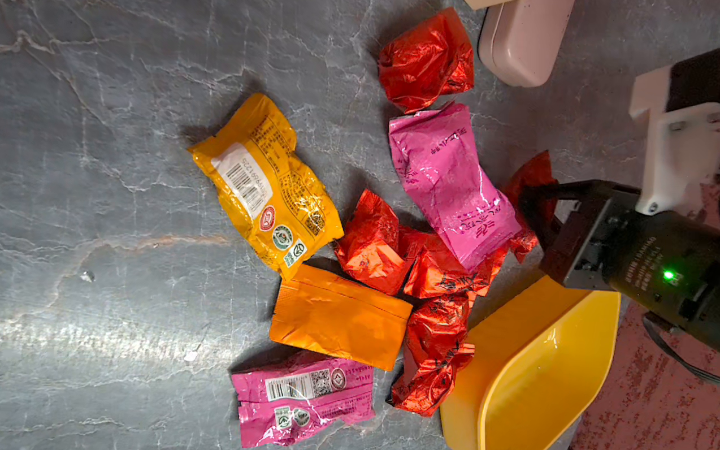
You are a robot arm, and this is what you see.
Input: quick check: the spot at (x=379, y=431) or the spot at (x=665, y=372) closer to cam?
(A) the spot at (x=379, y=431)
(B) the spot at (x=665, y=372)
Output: A
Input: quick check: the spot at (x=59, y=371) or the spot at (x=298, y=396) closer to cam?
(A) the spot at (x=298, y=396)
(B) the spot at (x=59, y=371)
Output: B
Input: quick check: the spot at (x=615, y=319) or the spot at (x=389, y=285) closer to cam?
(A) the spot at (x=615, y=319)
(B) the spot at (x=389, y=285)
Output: B
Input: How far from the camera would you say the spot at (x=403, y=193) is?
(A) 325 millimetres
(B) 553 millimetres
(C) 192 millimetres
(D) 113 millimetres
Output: A
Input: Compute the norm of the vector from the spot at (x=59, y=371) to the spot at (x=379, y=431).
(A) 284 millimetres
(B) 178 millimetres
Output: A
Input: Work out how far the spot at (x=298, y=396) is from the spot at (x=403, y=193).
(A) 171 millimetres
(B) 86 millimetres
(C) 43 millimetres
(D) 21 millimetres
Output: A
